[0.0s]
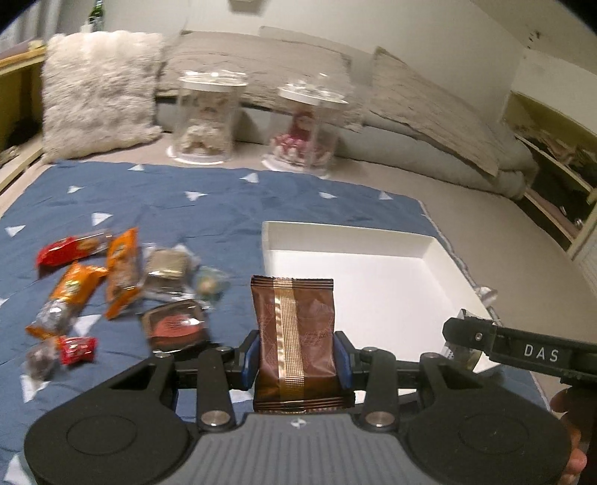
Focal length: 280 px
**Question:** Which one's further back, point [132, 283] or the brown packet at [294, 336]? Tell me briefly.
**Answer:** Point [132, 283], by depth.

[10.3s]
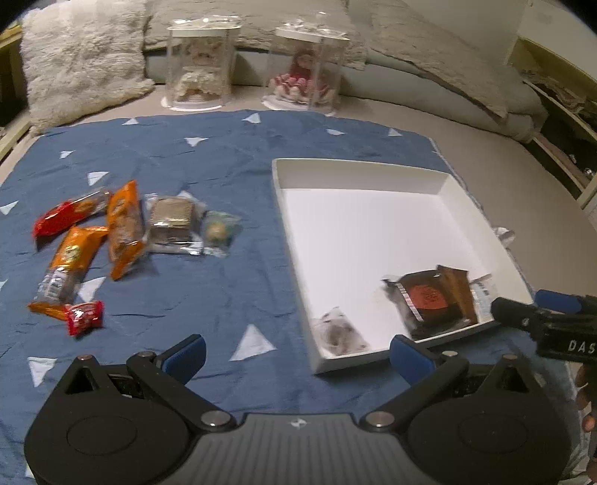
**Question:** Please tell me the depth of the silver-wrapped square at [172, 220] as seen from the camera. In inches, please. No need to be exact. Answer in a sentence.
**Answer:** That's 11 inches.

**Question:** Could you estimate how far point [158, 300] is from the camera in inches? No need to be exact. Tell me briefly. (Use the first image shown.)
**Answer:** Approximately 12 inches.

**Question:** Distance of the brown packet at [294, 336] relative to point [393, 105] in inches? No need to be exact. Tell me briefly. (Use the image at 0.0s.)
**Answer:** Around 40 inches, point to point.

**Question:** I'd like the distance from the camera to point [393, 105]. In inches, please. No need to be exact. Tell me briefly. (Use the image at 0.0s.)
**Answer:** About 33 inches.

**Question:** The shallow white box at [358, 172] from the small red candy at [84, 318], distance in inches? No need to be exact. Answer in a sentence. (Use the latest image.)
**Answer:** It comes to 16 inches.

